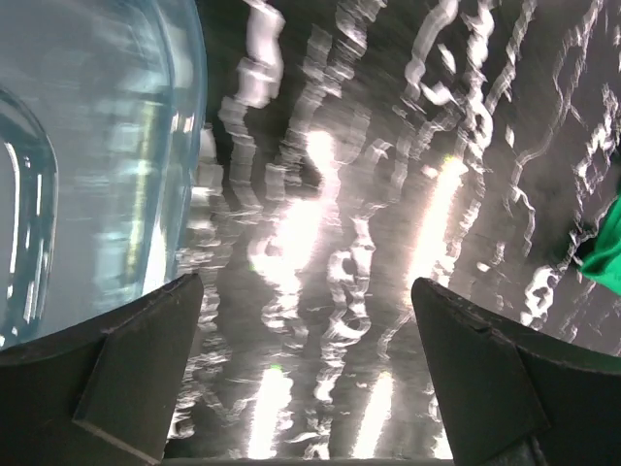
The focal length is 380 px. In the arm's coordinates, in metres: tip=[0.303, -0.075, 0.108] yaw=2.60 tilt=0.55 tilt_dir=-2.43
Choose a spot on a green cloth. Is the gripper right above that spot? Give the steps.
Green cloth: pixel (600, 267)
Going straight down, the gripper lands at: (278, 213)
Offset right in the picture: about 0.244 m
Offset up in the picture: about -0.047 m
Picture right, in the arm's axes = (cos(yaw), sin(yaw)) = (cos(2.60), sin(2.60)) = (-0.857, 0.516)
Picture up, in the arm's axes = (-sin(yaw), cos(yaw)) = (-0.516, -0.857)
Move = offset right * picture right + offset up * picture up = 0.244 * (-0.857, 0.516) + (-0.047) * (-0.516, -0.857) = (-0.185, 0.166) m
New position = tip + move = (0.303, -0.075) + (-0.185, 0.166) = (0.118, 0.091) m
Distance to move = sqrt((-0.185)^2 + 0.166^2) = 0.249 m
Lined up (within 0.02 m)? 0.249 >= 0.02, so no
